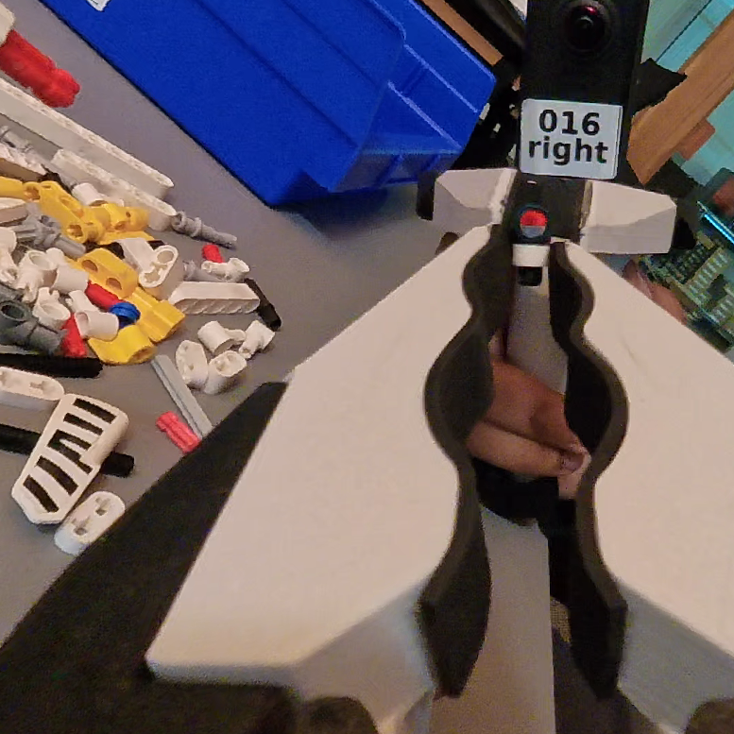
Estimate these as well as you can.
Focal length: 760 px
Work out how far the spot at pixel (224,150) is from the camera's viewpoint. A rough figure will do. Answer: It's 36 cm away.
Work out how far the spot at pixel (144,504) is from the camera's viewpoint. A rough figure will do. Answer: It's 9 cm away.
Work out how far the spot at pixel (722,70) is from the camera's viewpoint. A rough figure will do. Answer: It's 244 cm away.
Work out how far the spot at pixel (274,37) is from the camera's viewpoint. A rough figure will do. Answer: It's 33 cm away.
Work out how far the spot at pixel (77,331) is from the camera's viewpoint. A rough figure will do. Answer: It's 21 cm away.
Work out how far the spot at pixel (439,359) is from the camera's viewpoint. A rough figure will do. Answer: It's 10 cm away.
